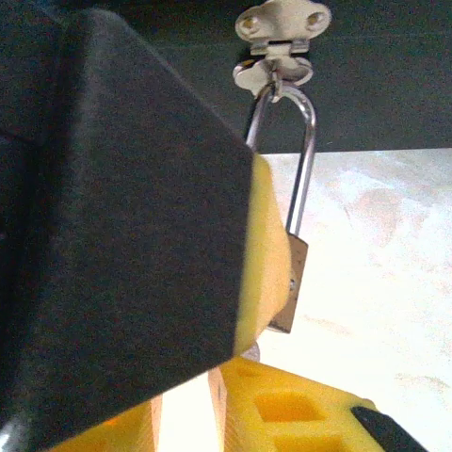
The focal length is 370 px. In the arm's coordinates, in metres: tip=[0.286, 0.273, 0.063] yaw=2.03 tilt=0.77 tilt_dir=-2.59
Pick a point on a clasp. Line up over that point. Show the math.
Clasp: at (278, 38)
Going straight down, the gripper lands at: (191, 369)
Offset right in the picture ≈ 0.026 m
Offset up in the picture ≈ 0.084 m
Picture right, in the arm's axes = (cos(yaw), sin(yaw)) = (cos(2.03), sin(2.03)) = (-0.443, 0.896)
Picture up, in the arm's axes = (-sin(yaw), cos(yaw)) = (-0.896, -0.443)
Move = offset right · picture right + offset up · picture up = 0.026 · (-0.443, 0.896) + 0.084 · (-0.896, -0.443) = (-0.087, -0.014) m
Goal = tip + move = (0.286, 0.273) + (-0.087, -0.014) = (0.199, 0.259) m
Distance to move = √((-0.087)² + (-0.014)²) = 0.088 m
Lined up before moving (within 0.02 m)? 0.088 ≥ 0.02, so no
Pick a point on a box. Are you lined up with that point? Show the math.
Box: at (406, 95)
Going straight down, the gripper lands at: (191, 369)
Offset right in the picture ≈ 0.073 m
Offset up in the picture ≈ 0.086 m
Picture right, in the arm's axes = (cos(yaw), sin(yaw)) = (cos(2.03), sin(2.03)) = (-0.443, 0.896)
Picture up, in the arm's axes = (-sin(yaw), cos(yaw)) = (-0.896, -0.443)
Move = offset right · picture right + offset up · picture up = 0.073 · (-0.443, 0.896) + 0.086 · (-0.896, -0.443) = (-0.109, 0.027) m
Goal = tip + move = (0.286, 0.273) + (-0.109, 0.027) = (0.177, 0.300) m
Distance to move = √((-0.109)² + 0.027²) = 0.112 m
Lined up (within 0.02 m)? 0.112 ≥ 0.02, so no
